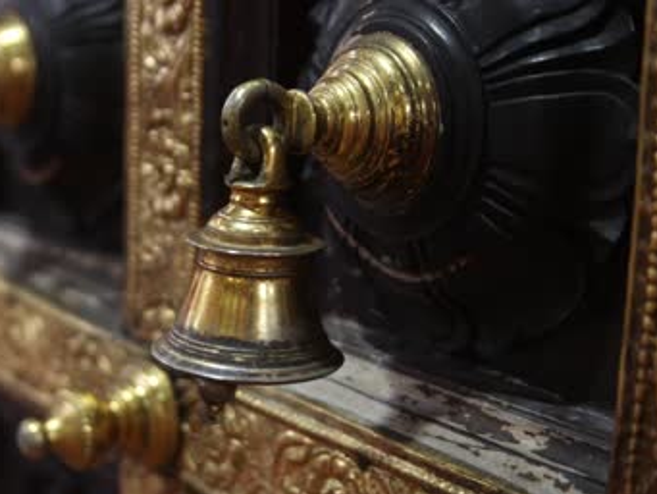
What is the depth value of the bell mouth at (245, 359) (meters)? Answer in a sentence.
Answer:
The depth is 0.517 m.
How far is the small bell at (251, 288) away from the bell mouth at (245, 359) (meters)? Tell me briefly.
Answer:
Around 0.022 m, point to point.
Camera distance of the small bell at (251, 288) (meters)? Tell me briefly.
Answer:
About 0.522 m.
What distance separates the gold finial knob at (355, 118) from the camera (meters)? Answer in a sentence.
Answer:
It's about 0.555 m away.
